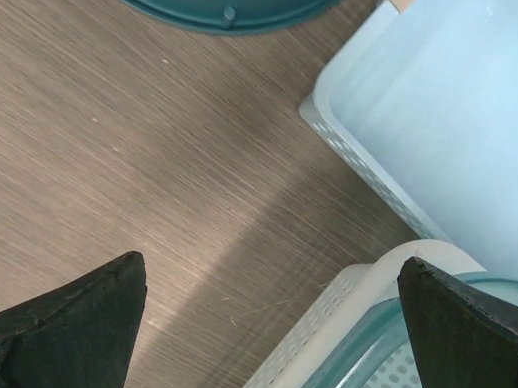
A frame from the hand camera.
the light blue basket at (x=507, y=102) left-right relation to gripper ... Right
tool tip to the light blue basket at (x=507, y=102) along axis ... 19 cm
